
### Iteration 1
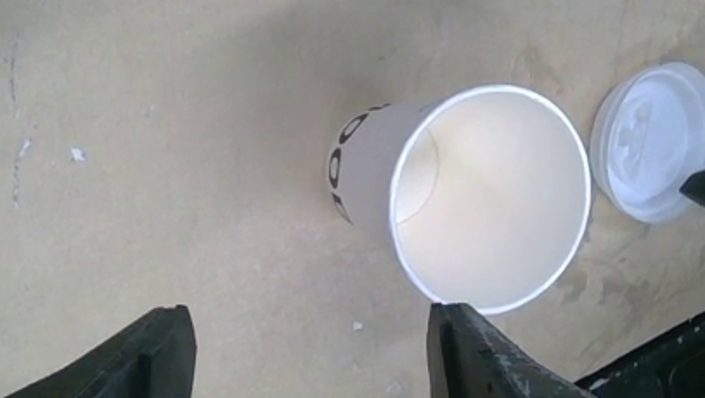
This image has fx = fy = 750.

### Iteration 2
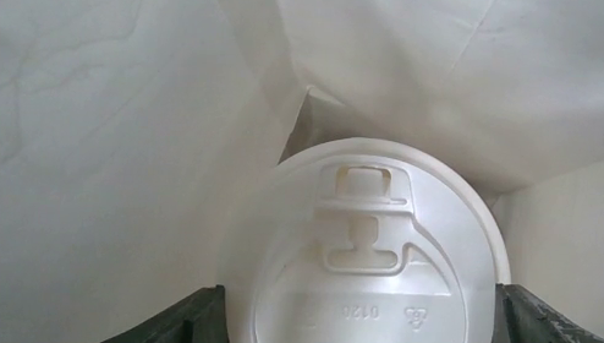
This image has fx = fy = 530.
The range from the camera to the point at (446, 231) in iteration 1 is 36.0 cm.
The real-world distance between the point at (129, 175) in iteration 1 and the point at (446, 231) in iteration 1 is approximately 15.1 cm.
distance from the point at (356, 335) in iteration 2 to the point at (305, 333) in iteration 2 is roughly 1.4 cm
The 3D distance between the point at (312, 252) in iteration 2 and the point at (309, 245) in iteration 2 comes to 0.2 cm.
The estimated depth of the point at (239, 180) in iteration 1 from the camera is 35.9 cm.
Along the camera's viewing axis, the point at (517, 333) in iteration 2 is 11.3 cm out.
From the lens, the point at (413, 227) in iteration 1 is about 38.1 cm away.
